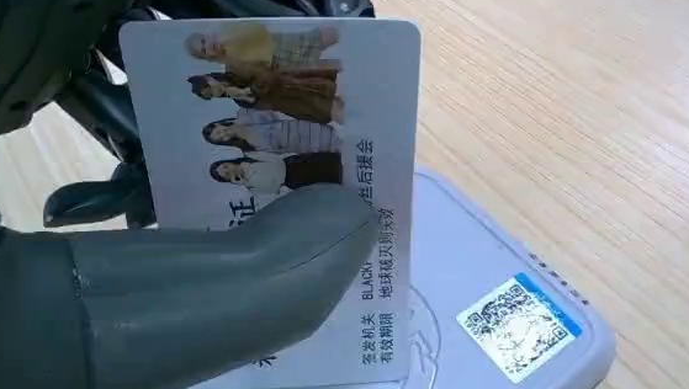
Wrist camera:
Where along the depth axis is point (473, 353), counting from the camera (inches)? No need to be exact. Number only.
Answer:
7
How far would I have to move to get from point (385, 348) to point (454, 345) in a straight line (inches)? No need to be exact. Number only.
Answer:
1
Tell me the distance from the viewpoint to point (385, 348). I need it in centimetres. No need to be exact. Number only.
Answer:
15
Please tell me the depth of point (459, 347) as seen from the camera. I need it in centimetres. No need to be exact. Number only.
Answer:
17
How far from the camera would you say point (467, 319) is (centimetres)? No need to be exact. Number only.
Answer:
17
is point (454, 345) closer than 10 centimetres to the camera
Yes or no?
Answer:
no
